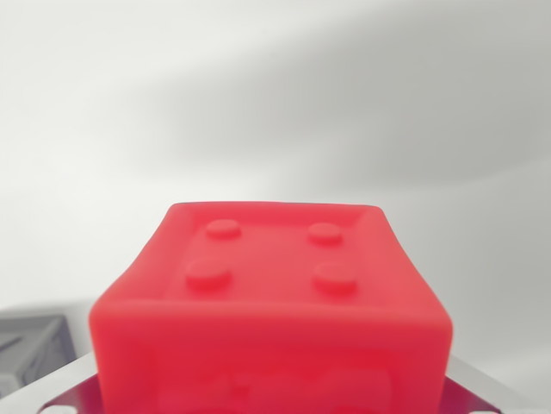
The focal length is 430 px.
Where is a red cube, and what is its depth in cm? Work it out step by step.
Position in the image: (253, 308)
Edge pixels: (93, 307), (442, 307)
Size in pixels = 442 - 93 = 349 px
Physical size ≈ 5.4 cm
Depth = focal length * physical size / size in pixels = 430 * 5.4 / 349 = 6.7 cm
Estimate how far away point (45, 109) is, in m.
0.217
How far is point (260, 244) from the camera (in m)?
0.087
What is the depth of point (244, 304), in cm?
6.8
